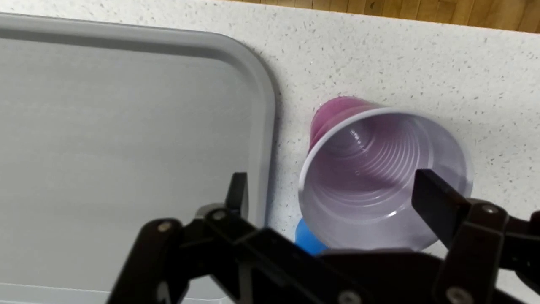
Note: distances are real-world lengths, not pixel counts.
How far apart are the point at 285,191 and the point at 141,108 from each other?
0.153 metres

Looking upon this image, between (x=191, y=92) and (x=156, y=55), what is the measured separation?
40 millimetres

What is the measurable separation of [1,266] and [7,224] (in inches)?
2.30

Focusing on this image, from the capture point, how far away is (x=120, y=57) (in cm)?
25.5

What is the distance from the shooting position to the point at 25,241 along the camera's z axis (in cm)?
32.3

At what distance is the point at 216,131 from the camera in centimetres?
27.7

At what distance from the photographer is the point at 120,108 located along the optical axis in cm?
27.0

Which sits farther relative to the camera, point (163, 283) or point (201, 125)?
point (201, 125)

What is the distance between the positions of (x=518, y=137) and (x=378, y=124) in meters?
0.141

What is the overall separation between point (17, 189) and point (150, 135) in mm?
150

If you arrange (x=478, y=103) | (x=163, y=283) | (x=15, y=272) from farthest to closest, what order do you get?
1. (x=15, y=272)
2. (x=478, y=103)
3. (x=163, y=283)

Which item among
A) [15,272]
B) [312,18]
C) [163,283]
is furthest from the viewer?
[15,272]

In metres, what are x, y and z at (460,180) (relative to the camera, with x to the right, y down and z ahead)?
(0.107, 0.019, 0.176)

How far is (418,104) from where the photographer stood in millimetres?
268

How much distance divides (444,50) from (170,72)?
22.6 cm

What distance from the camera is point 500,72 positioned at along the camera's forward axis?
0.840ft

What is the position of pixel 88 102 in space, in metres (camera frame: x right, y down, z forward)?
(-0.161, -0.040, 0.269)

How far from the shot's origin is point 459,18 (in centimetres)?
102.9

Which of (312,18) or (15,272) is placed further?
(15,272)

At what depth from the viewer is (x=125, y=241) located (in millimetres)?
321

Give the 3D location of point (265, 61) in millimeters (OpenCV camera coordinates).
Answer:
(-6, -73, 257)

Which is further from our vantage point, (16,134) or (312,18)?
(16,134)

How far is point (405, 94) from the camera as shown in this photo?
0.868 ft
